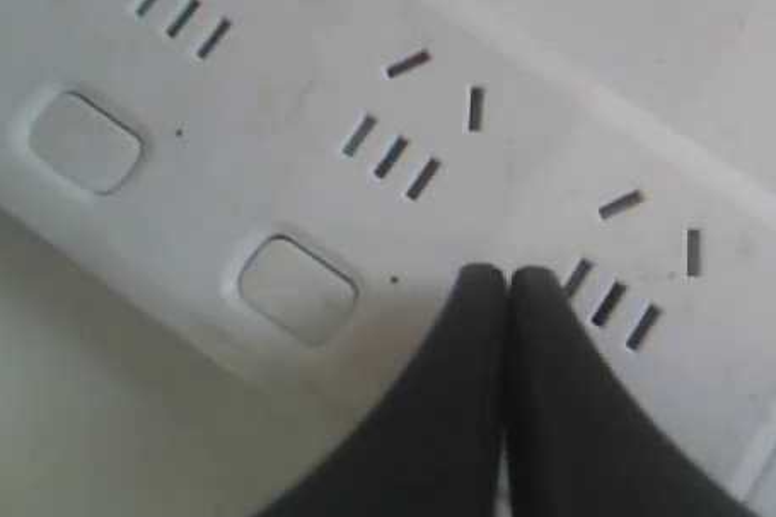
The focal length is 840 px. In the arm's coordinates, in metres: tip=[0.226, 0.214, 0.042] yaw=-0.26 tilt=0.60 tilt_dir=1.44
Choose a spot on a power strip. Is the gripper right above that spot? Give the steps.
Power strip: at (272, 130)
Going straight down, the gripper lands at: (522, 378)
Error right in the picture ≈ -0.042 m
Error up in the picture ≈ 0.040 m
Picture right, in the arm's axes = (cos(yaw), sin(yaw)) = (cos(-0.26), sin(-0.26)) = (0.966, -0.257)
Picture up, in the arm's axes = (-sin(yaw), cos(yaw)) = (0.257, 0.966)
Move = error right × picture right + error up × picture up = -0.042 × (0.966, -0.257) + 0.040 × (0.257, 0.966) = (-0.030, 0.049) m
Goal = tip + move = (0.226, 0.214) + (-0.030, 0.049) = (0.196, 0.263) m
Distance to move = √((-0.030)² + 0.049²) = 0.057 m
Lined up (within 0.02 m)? 0.057 ≥ 0.02, so no
